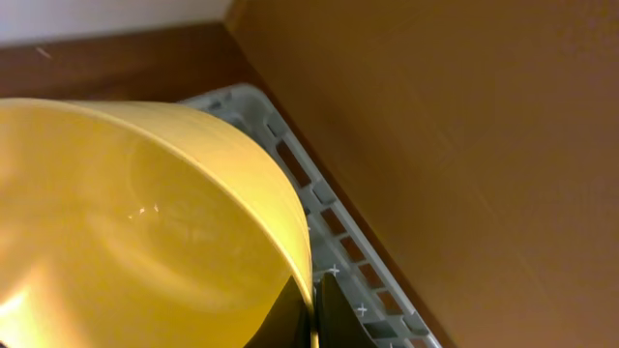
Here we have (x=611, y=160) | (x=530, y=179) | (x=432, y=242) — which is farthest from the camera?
(x=432, y=242)

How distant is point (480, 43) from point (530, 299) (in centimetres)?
34.9

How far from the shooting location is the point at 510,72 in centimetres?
34.8

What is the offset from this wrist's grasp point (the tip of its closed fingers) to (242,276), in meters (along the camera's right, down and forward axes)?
(-0.030, 0.013, 0.051)

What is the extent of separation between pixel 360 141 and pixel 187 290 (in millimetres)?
375

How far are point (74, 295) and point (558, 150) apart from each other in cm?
44.7

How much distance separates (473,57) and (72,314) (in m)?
0.419

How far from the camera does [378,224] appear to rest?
0.515 metres

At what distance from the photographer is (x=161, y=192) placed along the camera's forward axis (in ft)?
0.460

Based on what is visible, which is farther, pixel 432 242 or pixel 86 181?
pixel 432 242

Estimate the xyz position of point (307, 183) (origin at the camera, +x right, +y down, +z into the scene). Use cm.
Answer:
(0.0, 1.2, 36.6)

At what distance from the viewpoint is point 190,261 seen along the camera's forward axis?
0.483 feet

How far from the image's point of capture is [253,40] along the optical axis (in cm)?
51.1

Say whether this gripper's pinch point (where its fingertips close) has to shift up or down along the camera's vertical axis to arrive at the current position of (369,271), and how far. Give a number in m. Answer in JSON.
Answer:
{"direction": "down", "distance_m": 0.081}

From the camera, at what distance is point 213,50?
479 millimetres

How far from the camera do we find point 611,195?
13.41 inches

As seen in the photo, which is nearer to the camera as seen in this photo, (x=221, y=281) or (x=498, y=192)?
(x=221, y=281)

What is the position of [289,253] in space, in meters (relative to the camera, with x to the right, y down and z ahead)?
(-0.004, 0.020, 0.077)

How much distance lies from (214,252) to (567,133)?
39.0cm

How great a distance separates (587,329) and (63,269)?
565 millimetres

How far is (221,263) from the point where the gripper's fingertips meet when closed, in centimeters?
6.6

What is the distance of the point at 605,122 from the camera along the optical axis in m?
0.321

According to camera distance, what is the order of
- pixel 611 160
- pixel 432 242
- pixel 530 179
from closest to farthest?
pixel 611 160
pixel 530 179
pixel 432 242

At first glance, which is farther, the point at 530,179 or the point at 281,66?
the point at 281,66

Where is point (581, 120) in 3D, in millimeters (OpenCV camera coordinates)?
(292, -56, 330)

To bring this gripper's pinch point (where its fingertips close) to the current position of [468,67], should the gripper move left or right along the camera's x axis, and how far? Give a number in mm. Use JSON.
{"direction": "right", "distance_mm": 191}

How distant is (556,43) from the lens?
318 millimetres
